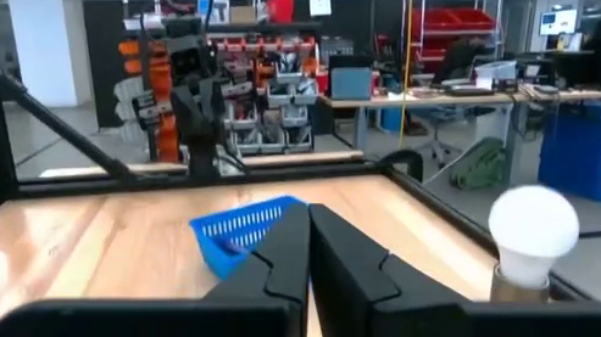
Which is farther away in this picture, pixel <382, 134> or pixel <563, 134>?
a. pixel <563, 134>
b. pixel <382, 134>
b
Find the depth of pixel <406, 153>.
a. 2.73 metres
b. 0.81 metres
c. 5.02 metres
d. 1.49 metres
b
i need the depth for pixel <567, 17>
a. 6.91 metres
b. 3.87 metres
b
